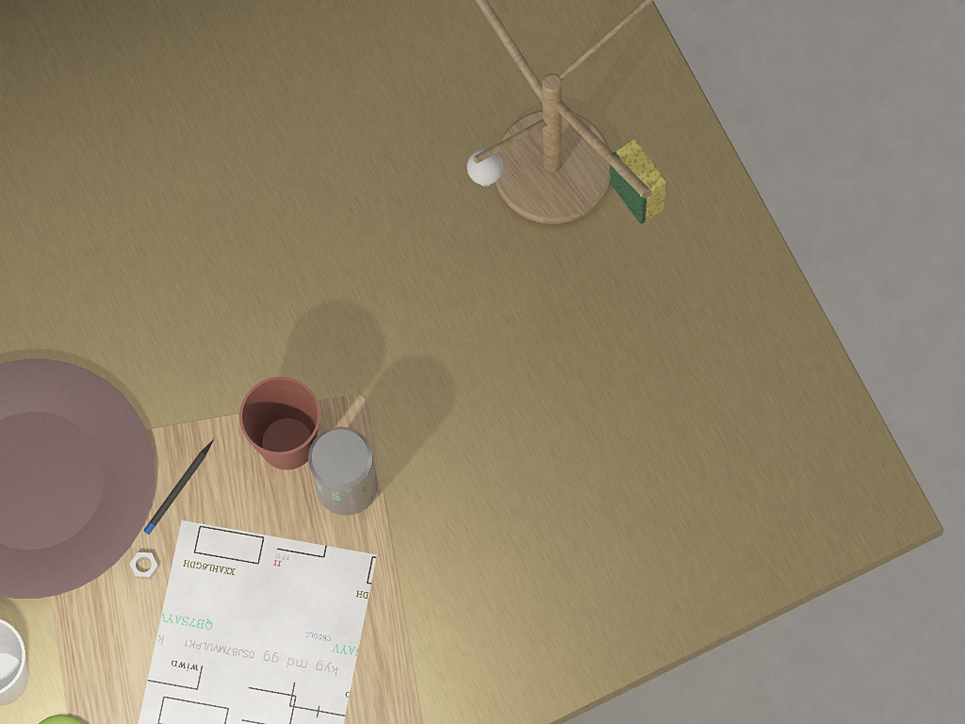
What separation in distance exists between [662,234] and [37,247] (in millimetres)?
675

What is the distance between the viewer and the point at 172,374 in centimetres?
388.6

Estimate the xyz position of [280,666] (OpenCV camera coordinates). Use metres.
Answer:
(-0.211, 0.317, 3.793)

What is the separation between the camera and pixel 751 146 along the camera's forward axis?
468.8 cm

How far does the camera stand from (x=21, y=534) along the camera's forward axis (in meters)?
3.83

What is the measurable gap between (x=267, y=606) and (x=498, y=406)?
32.4 cm

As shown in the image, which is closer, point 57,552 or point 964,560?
point 57,552

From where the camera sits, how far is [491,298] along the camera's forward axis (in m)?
3.90

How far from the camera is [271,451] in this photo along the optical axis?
12.643ft

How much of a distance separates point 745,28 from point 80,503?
131.2 cm

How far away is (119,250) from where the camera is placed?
3.93 meters

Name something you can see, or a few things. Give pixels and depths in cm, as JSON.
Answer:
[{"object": "bulb", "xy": [485, 169], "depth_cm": 376.0}, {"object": "pen", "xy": [176, 490], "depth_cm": 384.0}]

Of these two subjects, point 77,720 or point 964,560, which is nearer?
point 77,720

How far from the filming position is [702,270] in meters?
3.91

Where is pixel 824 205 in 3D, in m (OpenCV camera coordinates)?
(0.437, -0.200, 4.663)

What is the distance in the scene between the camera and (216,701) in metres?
3.78

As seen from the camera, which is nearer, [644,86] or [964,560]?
[644,86]

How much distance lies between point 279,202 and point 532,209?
27.5 centimetres
